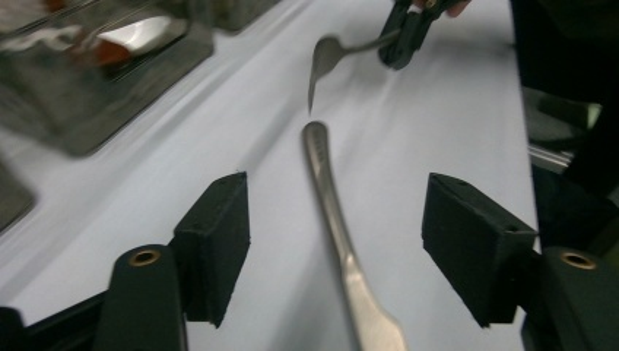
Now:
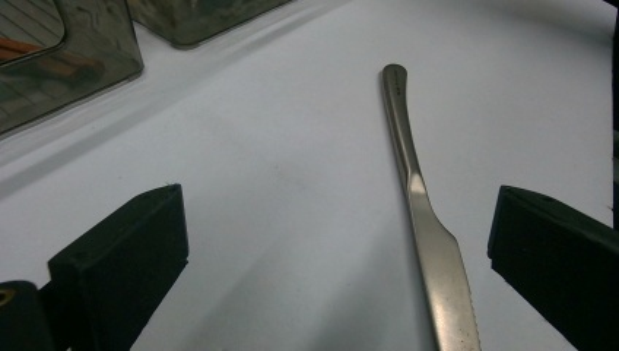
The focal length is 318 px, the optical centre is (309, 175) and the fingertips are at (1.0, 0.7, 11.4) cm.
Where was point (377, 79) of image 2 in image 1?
[299, 139]
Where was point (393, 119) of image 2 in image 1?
[317, 188]
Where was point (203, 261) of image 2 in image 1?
out of view
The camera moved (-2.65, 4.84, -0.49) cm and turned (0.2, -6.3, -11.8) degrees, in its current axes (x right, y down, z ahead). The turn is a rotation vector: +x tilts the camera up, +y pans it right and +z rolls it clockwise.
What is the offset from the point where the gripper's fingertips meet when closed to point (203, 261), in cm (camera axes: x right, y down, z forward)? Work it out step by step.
In image 1: out of view, so can't triangulate
Depth: about 12.7 cm
Right of the camera = (x - centre x) * depth / focal length = (203 - 309) * 12.7 / 318 = -4.2 cm
Down from the camera = (y - centre y) * depth / focal length = (261 - 175) * 12.7 / 318 = 3.4 cm
Offset = (right, down, depth) - fingertips = (-4.2, 3.4, 12.7) - (1.0, 0.7, 11.4) = (-5.2, 2.7, 1.3) cm
Is that point where the fingertips would close? no
